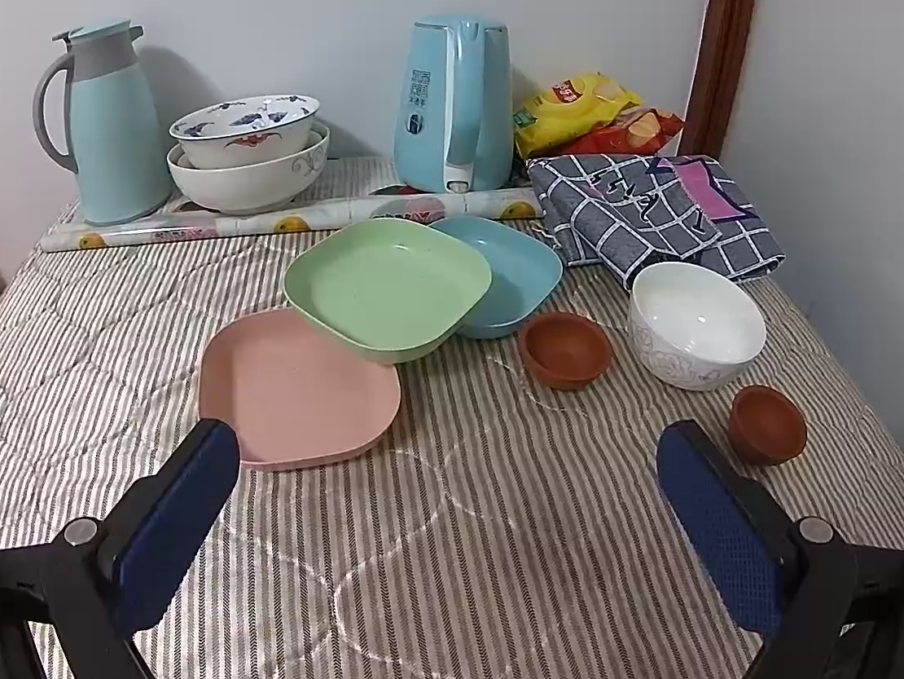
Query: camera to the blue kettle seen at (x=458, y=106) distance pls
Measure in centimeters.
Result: Its depth is about 46.2 centimeters.
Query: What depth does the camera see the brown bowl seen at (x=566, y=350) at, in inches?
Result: The brown bowl seen at (x=566, y=350) sits about 15.5 inches away.
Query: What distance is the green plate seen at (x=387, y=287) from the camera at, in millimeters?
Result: The green plate seen at (x=387, y=287) sits about 404 millimeters away.
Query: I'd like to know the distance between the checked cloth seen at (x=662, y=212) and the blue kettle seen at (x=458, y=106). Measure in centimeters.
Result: 25.3 centimeters
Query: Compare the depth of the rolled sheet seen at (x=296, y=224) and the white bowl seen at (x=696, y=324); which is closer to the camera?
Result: The closer one is the white bowl.
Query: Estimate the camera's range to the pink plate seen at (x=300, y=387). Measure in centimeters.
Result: It's roughly 35.4 centimeters from the lens.
